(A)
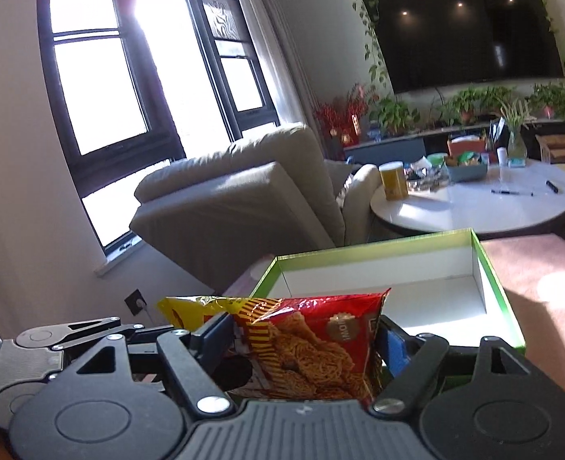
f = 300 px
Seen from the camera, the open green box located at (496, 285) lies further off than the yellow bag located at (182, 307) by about 64 millimetres.
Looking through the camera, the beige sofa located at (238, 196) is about 627 millimetres away.
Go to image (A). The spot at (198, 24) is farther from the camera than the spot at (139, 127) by 336 millimetres.
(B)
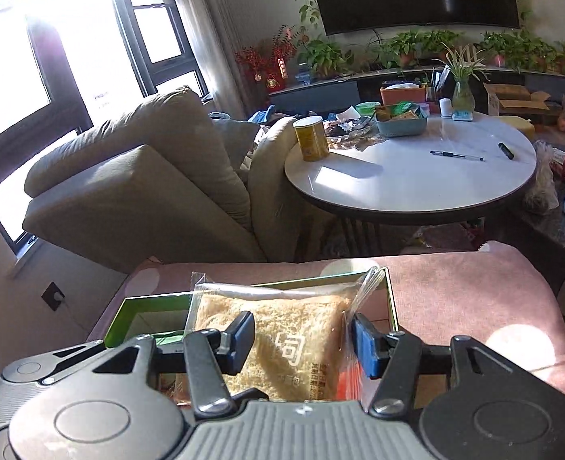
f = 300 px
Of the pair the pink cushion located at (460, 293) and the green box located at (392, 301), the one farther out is the pink cushion.
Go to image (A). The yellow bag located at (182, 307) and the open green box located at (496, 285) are 257 millimetres apart.
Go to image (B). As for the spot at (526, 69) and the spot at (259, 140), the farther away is the spot at (526, 69).
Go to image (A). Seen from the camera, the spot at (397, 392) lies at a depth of 57 millimetres.
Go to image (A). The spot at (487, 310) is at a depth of 264 millimetres.
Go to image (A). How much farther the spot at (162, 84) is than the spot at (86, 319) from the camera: 587 millimetres.
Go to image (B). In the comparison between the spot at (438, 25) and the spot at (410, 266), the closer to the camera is the spot at (410, 266).
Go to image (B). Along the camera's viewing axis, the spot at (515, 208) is 551 millimetres out.
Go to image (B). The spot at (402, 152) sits 743 millimetres from the camera.
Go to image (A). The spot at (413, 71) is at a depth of 2026 millimetres.
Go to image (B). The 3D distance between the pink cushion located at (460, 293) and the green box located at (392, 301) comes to 109 millimetres.
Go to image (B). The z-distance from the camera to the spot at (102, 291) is 1144 millimetres.
